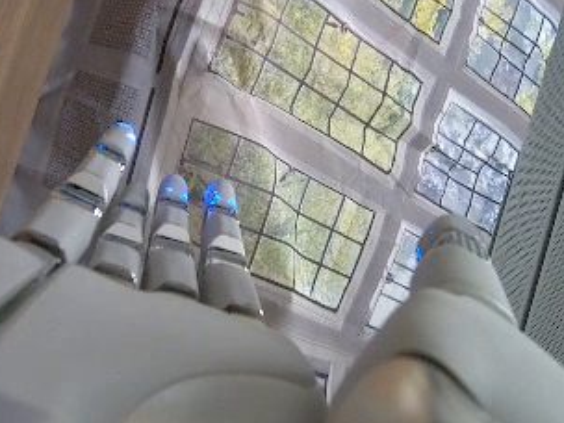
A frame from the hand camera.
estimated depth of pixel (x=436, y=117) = 74 cm
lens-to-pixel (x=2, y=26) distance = 33 cm
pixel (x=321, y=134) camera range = 63 cm
